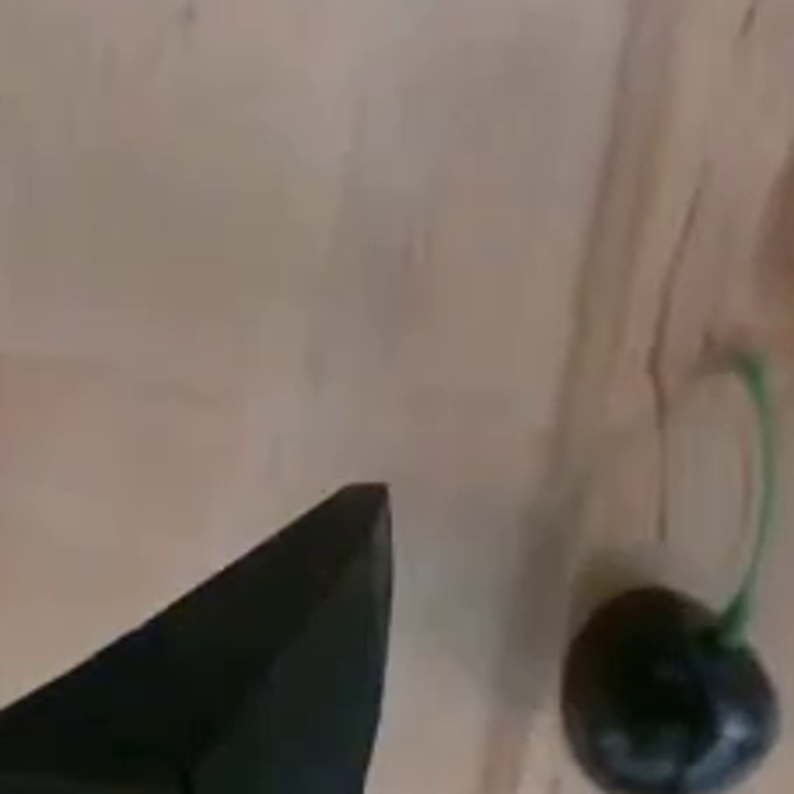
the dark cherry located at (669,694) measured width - 0.028 m
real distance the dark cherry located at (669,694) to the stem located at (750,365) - 0.042 m
